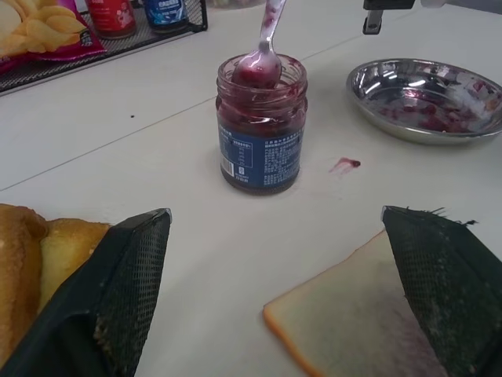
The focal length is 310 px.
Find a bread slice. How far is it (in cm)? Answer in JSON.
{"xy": [347, 323], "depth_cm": 14.2}
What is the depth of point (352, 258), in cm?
16.7
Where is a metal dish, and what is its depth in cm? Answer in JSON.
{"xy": [426, 102], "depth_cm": 29.5}
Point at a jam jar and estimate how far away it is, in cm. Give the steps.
Pixel: (260, 121)
Edges: (218, 124), (303, 124)
Span in the image = 303 - 218 = 85 px
True span ≈ 5.2 cm
Distance from the camera = focal length · true span / span in the image = 310 · 5.2 / 85 = 19.0 cm
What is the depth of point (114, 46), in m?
0.400
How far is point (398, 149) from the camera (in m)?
0.255
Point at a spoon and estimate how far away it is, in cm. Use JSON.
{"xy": [259, 70], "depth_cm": 17.3}
